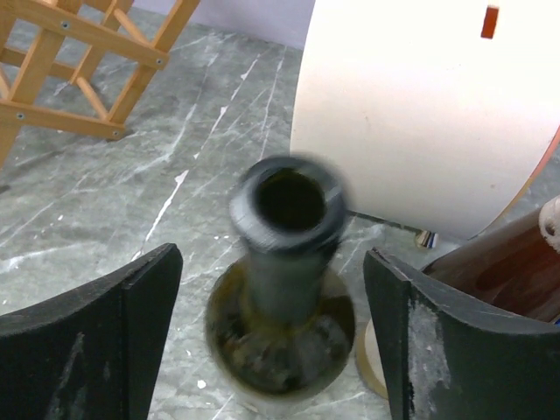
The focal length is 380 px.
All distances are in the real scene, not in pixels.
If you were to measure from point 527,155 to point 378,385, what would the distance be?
20.8cm

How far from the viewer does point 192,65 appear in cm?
55.8

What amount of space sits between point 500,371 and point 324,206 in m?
0.059

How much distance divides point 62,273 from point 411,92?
0.364 m

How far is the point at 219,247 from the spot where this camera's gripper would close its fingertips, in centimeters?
26.5

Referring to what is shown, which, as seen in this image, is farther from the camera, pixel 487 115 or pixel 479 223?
pixel 479 223

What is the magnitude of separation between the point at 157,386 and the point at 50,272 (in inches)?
6.42

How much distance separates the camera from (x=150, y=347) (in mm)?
119

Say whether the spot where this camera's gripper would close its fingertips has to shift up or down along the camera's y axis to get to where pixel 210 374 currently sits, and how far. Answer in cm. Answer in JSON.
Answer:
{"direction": "down", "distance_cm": 12.9}

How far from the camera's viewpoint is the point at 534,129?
9.01 inches

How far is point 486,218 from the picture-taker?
0.285 meters

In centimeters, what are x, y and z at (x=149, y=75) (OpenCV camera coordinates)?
(-15.4, -15.8, 44.7)

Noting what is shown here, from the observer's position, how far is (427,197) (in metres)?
0.287

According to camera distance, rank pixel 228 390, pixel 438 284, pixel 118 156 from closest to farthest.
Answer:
pixel 438 284 → pixel 228 390 → pixel 118 156

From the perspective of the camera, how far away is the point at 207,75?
1.794 feet

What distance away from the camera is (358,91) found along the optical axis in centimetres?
24.7

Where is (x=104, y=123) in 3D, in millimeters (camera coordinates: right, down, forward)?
(-207, -102, 450)

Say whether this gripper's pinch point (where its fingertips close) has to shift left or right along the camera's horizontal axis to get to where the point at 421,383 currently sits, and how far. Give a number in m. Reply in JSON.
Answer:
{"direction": "right", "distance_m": 0.036}

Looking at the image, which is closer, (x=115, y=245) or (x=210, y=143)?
(x=115, y=245)

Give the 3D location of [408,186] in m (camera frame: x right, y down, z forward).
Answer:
(0.097, -0.018, 0.285)

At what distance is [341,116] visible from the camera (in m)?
0.258

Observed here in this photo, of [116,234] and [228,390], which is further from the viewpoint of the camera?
[116,234]

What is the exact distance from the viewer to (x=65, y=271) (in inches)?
15.21

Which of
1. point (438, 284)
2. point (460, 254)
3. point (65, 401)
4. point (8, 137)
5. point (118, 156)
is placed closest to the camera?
point (65, 401)

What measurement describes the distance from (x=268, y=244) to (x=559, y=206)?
10.7cm

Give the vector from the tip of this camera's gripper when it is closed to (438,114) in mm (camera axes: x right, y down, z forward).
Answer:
(105, -79, 91)
